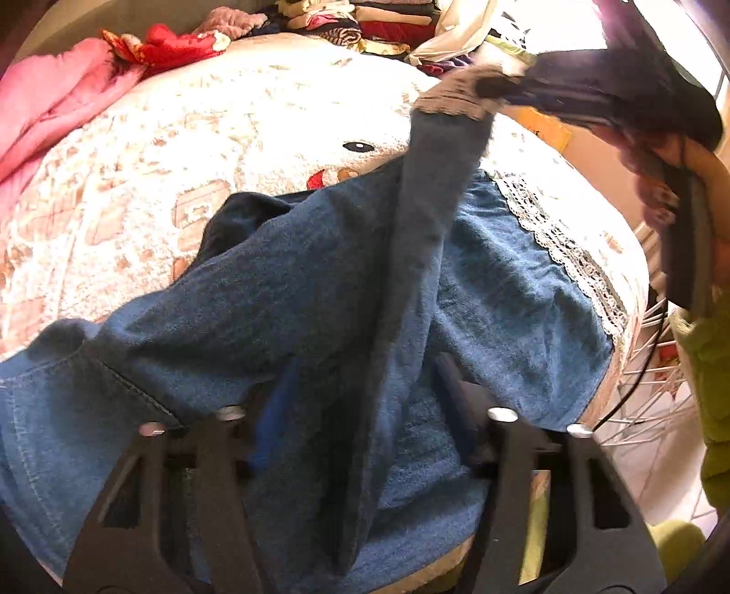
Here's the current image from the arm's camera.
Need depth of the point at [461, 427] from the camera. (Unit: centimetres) 8 centimetres.
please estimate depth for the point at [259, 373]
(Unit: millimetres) 108 millimetres.
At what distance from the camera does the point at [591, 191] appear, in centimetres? 34 centimetres.
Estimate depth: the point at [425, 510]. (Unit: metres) 0.10 metres.
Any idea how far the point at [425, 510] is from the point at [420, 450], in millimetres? 32 millimetres.
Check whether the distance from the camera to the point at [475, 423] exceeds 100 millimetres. No.
